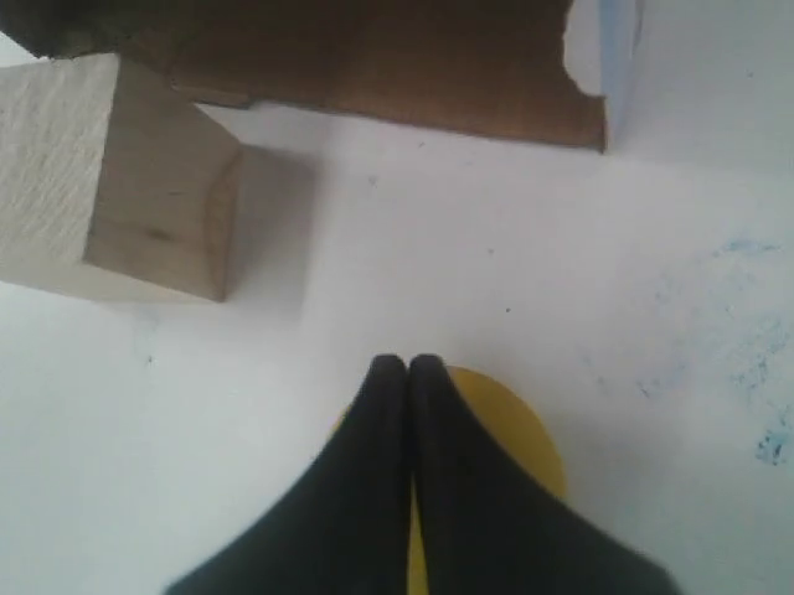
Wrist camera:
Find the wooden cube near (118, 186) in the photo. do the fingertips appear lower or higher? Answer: Lower.
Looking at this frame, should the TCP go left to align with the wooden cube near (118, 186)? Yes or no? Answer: Yes.
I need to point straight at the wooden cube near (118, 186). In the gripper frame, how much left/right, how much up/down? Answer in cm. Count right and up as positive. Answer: -7.8, 3.6
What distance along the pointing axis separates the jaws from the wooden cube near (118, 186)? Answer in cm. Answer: 7.0
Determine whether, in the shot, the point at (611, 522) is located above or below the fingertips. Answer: Below.
